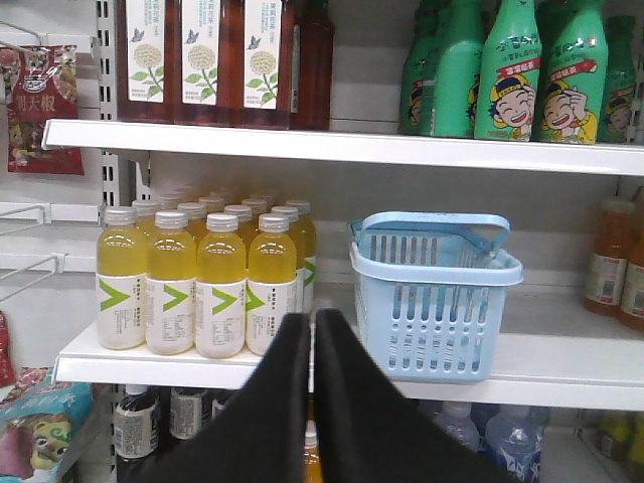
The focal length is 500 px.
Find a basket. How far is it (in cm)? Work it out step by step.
Position in the image: (433, 327)
Endpoints: (432, 381), (437, 213)
Span in the image = √((437 - 432)² + (381 - 213)²) = 168 px
Physical span ≈ 20.4 cm
Depth = focal length × physical span / span in the image = 500 × 20.4 / 168 = 60.7 cm
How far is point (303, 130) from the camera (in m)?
0.836
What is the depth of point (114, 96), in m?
0.909
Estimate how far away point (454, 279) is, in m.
0.552
